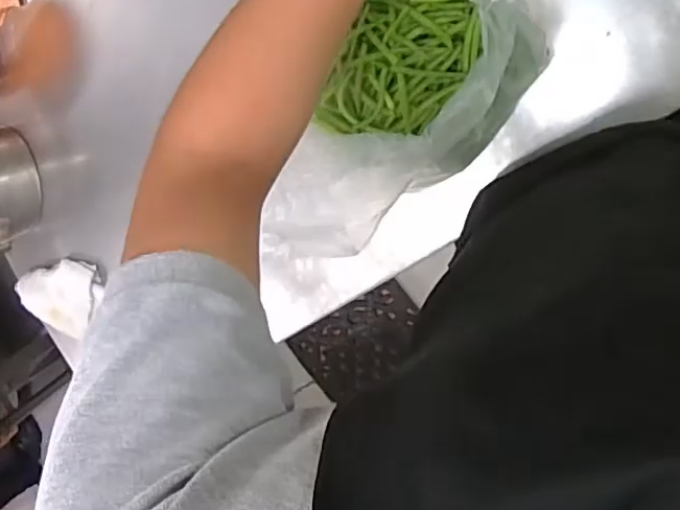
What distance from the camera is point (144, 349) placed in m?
0.272

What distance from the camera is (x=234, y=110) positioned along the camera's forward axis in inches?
14.14

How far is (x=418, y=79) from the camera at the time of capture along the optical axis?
0.551m

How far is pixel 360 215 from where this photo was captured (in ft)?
1.816

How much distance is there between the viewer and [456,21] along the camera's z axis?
524 mm

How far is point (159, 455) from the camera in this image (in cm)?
23.3

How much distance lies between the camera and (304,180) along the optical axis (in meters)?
0.552

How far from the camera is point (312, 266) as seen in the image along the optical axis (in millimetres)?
764
